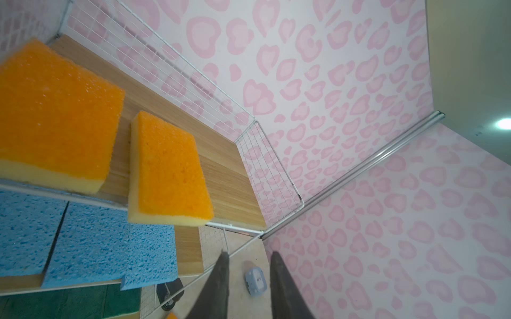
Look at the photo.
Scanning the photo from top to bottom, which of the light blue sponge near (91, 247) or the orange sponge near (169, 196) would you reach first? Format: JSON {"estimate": "the orange sponge"}
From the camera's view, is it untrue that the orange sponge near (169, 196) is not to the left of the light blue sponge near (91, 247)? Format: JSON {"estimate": "no"}
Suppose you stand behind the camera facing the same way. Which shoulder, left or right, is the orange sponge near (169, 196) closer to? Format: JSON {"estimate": "left"}
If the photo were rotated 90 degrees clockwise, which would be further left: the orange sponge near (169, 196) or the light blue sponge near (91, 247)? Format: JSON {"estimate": "the light blue sponge"}
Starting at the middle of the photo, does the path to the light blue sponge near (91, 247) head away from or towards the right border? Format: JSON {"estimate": "away from"}
